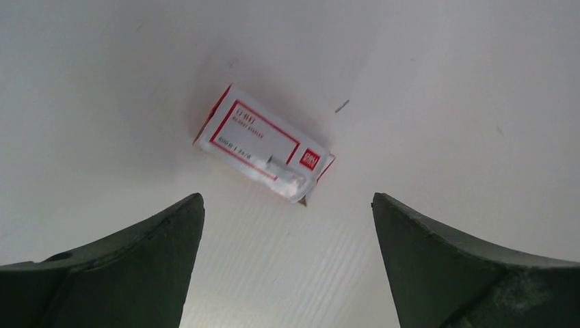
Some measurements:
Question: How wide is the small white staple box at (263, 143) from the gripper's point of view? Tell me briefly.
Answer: Around 3.6 centimetres, I'd say.

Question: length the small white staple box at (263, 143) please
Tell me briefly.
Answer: Best guess, 7.2 centimetres.

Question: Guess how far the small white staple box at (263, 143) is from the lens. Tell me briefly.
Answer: Estimated at 15.9 centimetres.

